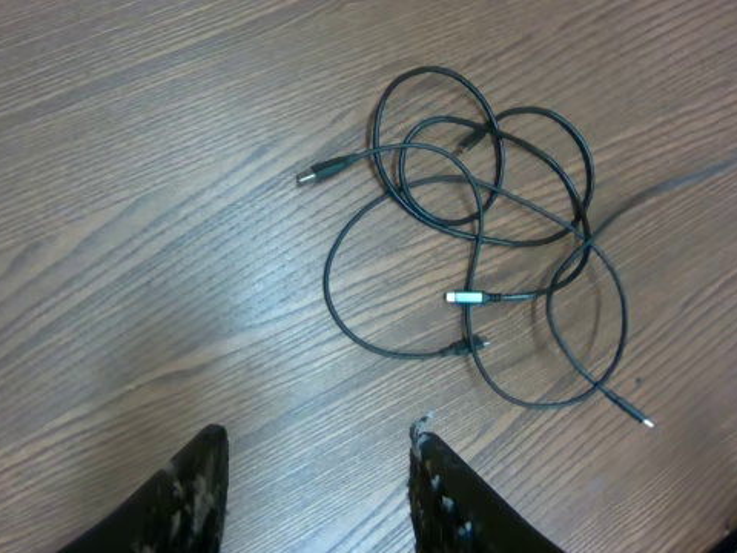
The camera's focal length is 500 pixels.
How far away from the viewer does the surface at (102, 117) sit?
Looks like 35.3 cm.
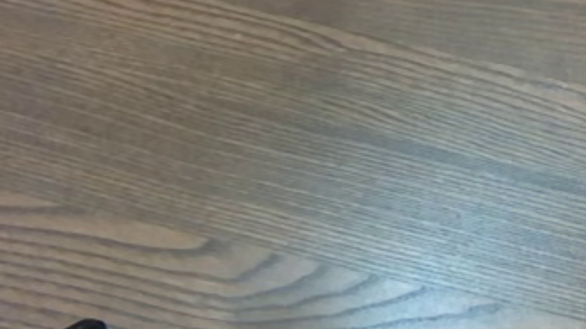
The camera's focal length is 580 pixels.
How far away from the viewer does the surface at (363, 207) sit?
Looks like 36.8 cm.
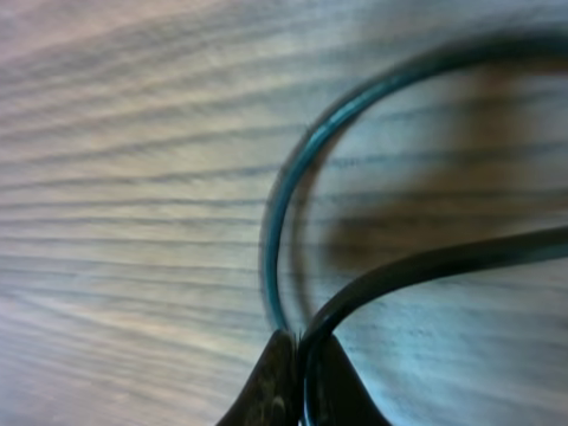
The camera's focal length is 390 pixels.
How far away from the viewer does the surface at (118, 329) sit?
Looks like 15.3 cm.
